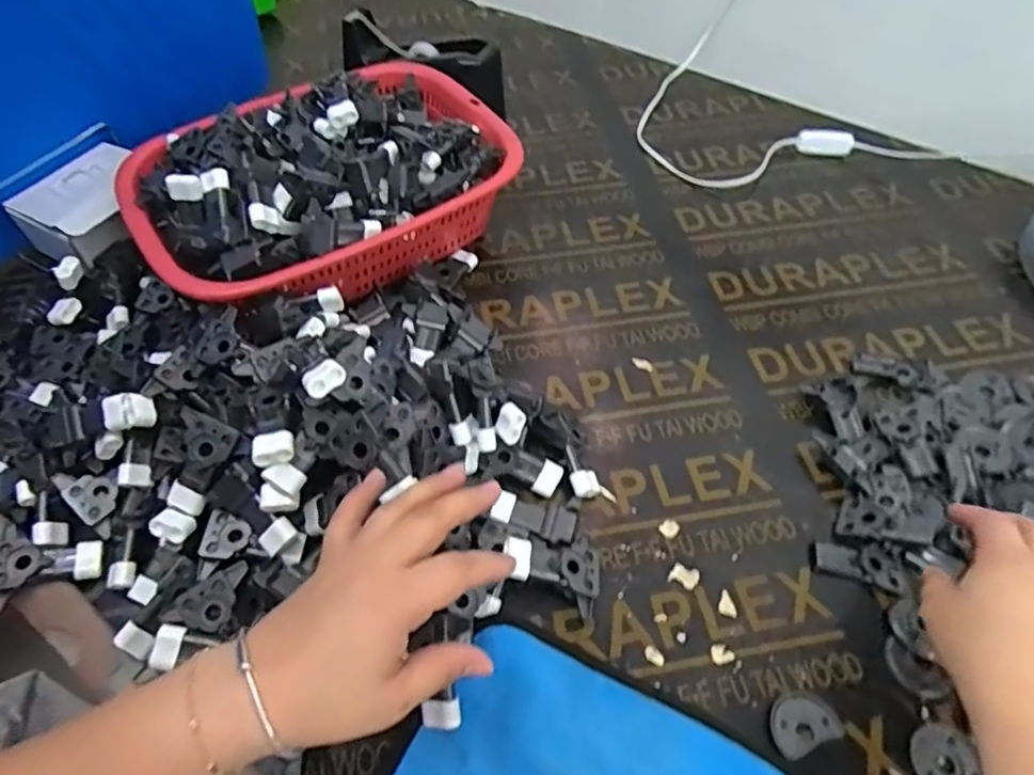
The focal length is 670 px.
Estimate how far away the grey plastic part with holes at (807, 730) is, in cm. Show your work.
Edge pixels: (772, 741), (833, 709)
Actual size ≈ 4.2 cm
Size in the image = √((833 - 772)² + (741 - 709)²) = 69 px
Depth = focal length · actual size / size in the image = 670 · 4.2 / 69 = 40.8 cm
